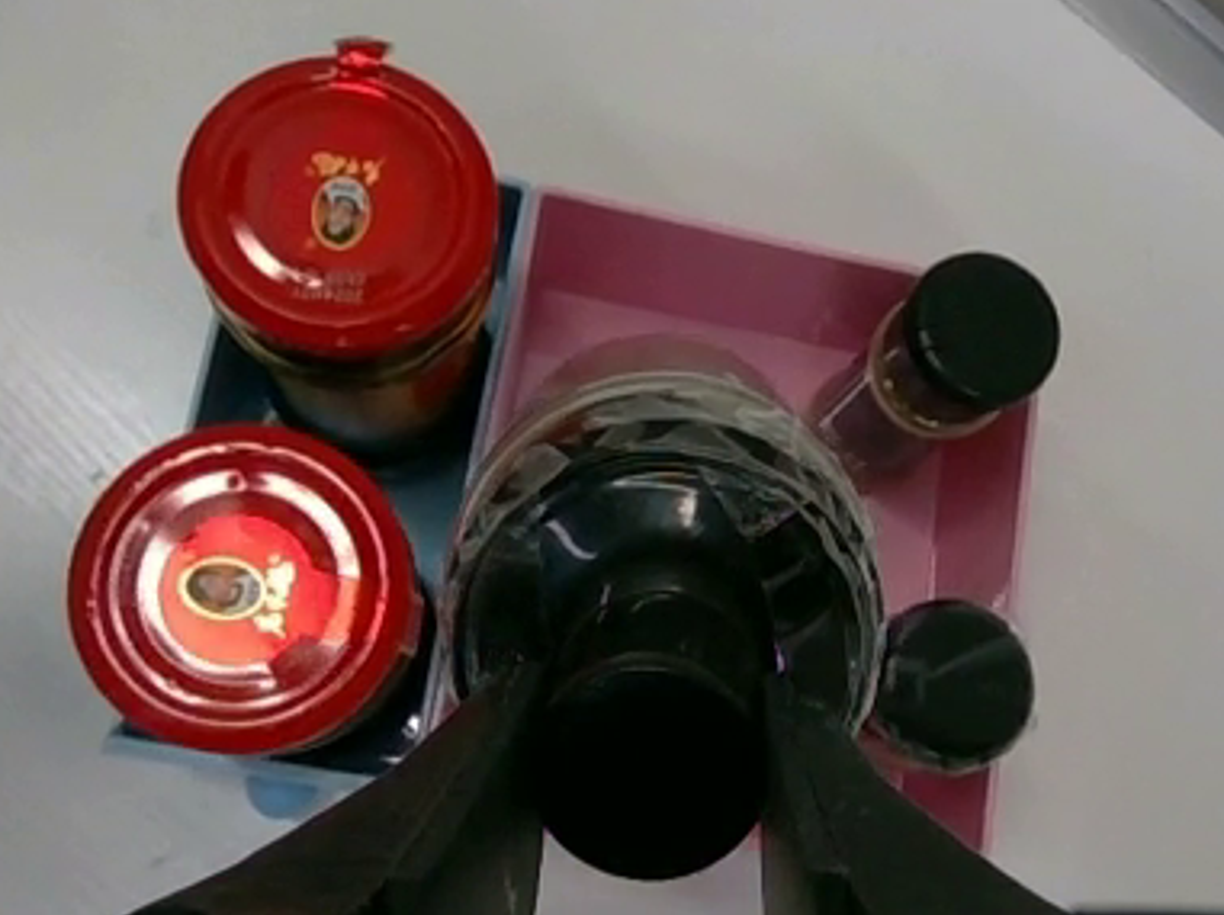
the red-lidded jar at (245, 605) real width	0.065m
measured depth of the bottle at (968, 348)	0.314m
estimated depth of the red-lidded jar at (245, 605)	0.246m
